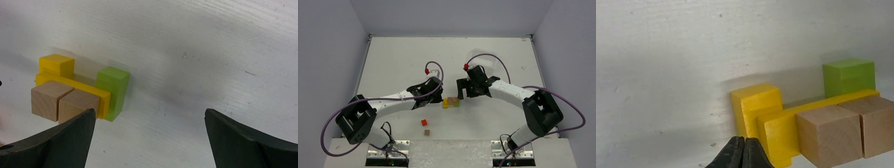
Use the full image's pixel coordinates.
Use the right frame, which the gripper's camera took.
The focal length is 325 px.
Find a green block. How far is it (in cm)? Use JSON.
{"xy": [847, 76], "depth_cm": 20.1}
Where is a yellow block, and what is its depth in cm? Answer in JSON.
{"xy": [758, 106], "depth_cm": 18.7}
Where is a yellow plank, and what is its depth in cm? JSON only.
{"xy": [779, 139], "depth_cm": 18.2}
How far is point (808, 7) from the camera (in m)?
0.21
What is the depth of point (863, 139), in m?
0.17
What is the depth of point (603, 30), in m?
0.18
